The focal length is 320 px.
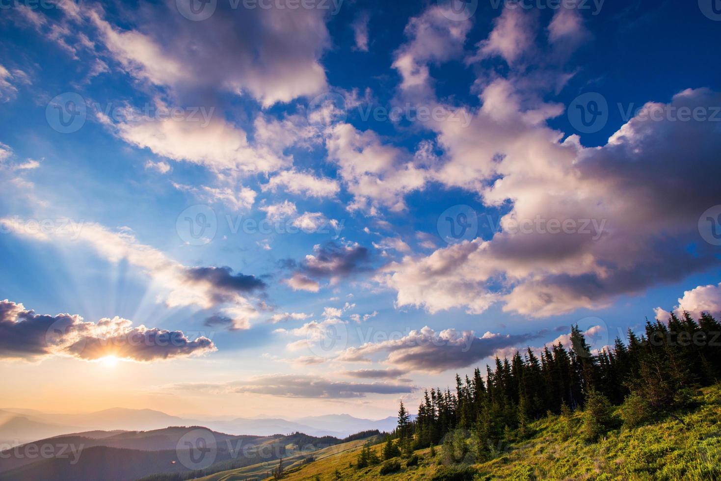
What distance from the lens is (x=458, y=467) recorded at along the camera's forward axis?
1667 inches

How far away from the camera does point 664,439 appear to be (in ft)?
90.6

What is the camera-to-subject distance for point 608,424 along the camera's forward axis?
3709cm

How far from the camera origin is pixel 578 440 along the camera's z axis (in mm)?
37312

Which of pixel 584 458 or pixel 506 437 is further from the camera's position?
pixel 506 437

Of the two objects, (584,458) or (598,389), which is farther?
(598,389)

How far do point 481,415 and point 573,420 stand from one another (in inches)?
596

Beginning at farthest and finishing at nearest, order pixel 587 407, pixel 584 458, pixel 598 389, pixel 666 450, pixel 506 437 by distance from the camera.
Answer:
1. pixel 598 389
2. pixel 506 437
3. pixel 587 407
4. pixel 584 458
5. pixel 666 450

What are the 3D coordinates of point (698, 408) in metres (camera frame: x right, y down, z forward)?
(35.48, 17.64, 33.16)

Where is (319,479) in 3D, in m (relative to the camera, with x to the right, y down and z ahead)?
(-9.84, 57.66, 76.31)

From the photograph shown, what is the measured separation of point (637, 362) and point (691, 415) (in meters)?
33.6

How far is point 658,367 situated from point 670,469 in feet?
91.4

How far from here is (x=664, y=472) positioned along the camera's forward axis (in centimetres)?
2045

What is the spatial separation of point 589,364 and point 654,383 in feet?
103

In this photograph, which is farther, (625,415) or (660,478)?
(625,415)

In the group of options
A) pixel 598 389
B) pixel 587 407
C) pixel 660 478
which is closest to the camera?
pixel 660 478

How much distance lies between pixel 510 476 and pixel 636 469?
12.5m

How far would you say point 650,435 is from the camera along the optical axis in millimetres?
29656

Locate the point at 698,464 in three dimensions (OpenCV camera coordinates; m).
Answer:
(21.30, 14.13, 19.94)

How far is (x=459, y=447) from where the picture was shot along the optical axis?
159 feet

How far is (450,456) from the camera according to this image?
157 ft

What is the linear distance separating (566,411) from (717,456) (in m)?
26.9

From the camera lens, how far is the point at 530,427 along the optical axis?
5450cm
